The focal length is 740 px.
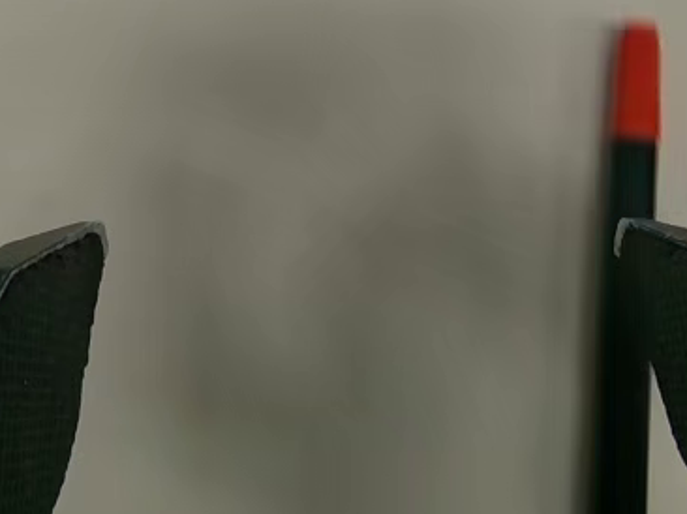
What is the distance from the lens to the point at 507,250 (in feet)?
0.531

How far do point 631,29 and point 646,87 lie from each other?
0.055ft

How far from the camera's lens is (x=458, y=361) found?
0.153 meters

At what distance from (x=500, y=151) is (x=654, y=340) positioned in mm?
81

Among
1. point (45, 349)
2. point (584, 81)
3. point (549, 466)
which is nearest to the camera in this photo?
point (45, 349)

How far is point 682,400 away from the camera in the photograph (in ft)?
0.298

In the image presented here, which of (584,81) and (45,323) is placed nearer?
(45,323)

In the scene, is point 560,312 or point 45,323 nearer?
point 45,323

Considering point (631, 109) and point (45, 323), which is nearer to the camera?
point (45, 323)

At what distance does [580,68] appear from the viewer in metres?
0.179

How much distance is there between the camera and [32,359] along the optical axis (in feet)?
0.253

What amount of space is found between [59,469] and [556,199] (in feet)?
0.393

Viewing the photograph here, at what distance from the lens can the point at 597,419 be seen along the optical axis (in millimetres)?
149

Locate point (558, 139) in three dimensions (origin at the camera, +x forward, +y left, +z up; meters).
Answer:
(0.172, -0.049, 0.027)

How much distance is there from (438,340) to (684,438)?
6.7 centimetres

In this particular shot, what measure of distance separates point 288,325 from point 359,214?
0.030 meters

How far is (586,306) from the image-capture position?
0.515ft

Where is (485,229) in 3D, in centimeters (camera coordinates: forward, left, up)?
(16.4, -3.1, 0.6)

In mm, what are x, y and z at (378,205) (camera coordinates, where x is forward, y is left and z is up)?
(166, -8, 12)

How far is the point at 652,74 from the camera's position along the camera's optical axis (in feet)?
0.557

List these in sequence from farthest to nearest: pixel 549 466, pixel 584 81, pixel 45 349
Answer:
pixel 584 81 → pixel 549 466 → pixel 45 349

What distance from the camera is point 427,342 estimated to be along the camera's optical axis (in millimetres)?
154
